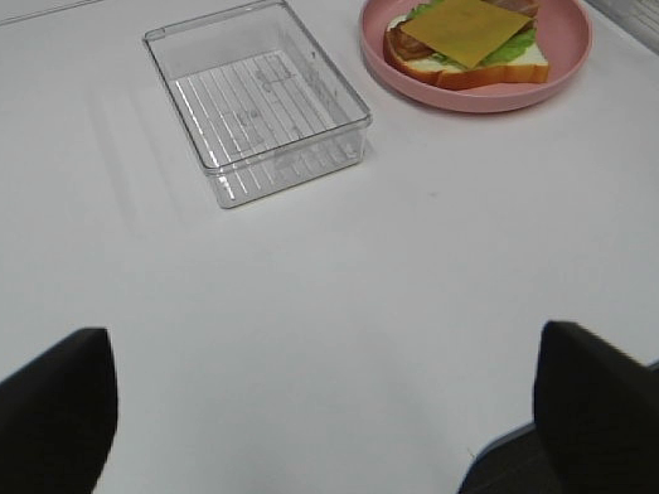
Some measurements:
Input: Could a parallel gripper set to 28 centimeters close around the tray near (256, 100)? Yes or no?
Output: Yes
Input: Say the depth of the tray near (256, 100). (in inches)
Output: About 21.8 inches
